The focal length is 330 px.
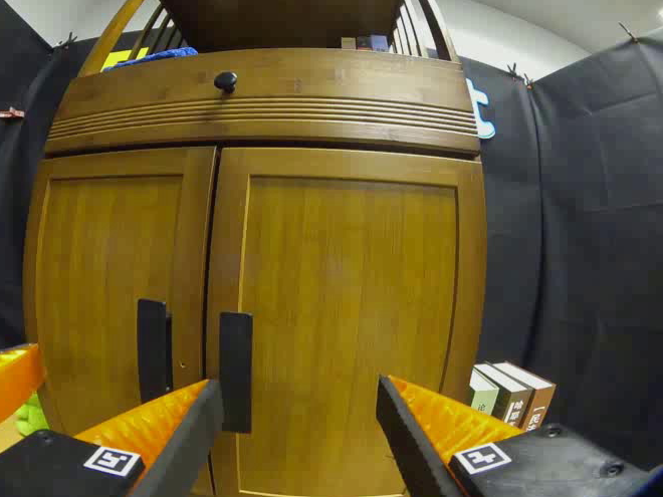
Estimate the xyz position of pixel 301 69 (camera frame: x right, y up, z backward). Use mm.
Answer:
(-30, 242, -329)

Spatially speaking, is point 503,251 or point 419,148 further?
point 503,251

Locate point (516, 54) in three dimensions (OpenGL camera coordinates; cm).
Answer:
(111.2, 122.4, -130.0)

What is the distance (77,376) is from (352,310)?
353mm

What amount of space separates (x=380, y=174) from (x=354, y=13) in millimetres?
659

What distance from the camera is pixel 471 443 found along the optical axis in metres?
0.08

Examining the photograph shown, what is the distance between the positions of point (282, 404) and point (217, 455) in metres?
0.12

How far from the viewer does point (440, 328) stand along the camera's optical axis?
0.992ft

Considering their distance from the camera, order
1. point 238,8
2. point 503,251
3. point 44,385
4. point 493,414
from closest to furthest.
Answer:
1. point 44,385
2. point 493,414
3. point 238,8
4. point 503,251

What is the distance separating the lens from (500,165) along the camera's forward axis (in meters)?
0.97

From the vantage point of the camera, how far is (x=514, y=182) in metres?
0.97

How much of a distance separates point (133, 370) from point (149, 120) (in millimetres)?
333

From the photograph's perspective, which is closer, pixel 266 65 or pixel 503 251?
pixel 266 65

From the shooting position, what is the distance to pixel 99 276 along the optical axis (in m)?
0.29

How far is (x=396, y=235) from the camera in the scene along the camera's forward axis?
30.9 centimetres

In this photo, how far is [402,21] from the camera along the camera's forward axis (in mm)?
570

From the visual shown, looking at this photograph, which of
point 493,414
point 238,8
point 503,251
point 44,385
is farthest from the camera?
point 503,251

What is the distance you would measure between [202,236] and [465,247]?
265mm

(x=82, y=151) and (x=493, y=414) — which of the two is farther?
(x=493, y=414)

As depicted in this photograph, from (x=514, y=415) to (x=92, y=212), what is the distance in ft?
2.16

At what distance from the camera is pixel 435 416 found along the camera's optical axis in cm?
10.4

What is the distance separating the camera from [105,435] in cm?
7.3

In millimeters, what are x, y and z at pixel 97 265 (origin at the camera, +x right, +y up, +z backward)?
(-263, -25, -295)
